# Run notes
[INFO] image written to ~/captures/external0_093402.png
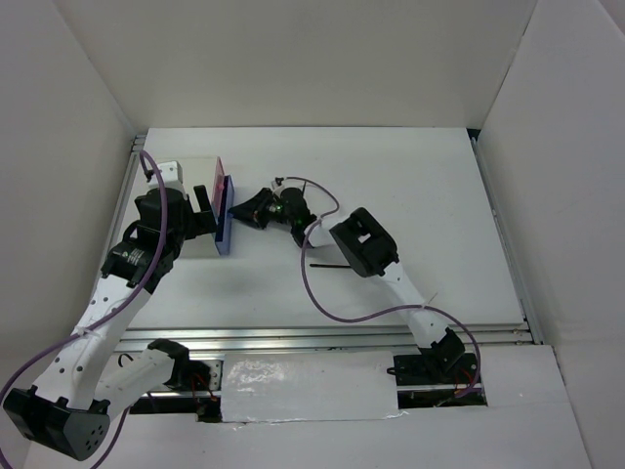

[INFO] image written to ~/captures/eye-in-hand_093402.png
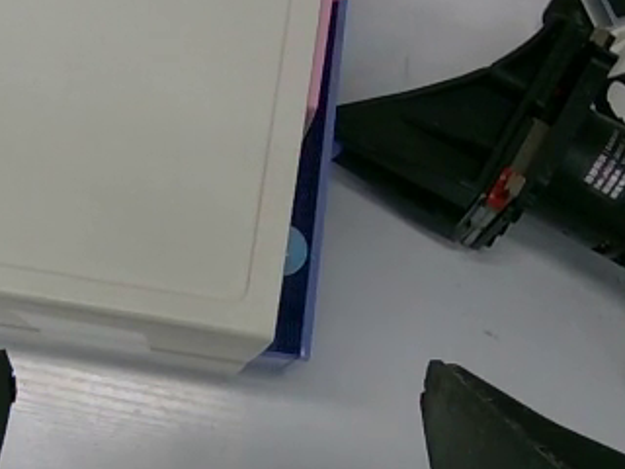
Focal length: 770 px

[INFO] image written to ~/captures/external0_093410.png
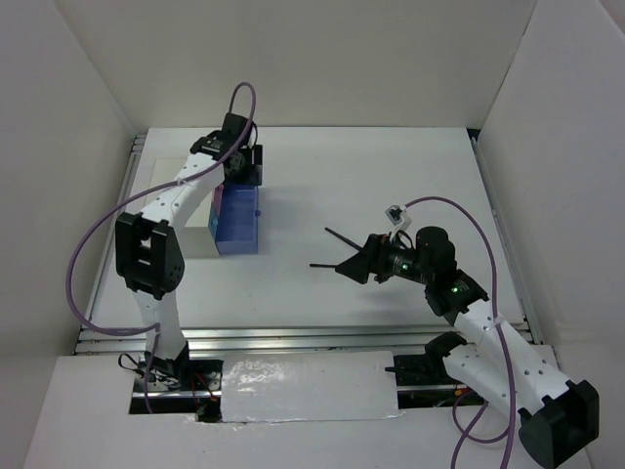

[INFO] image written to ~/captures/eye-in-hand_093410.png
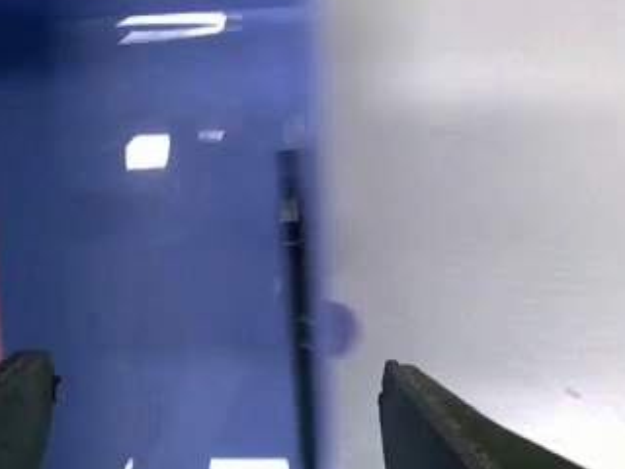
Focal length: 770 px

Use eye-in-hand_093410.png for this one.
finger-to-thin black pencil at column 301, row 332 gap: 0.152 m
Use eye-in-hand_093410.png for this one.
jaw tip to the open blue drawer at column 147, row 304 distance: 0.153 m
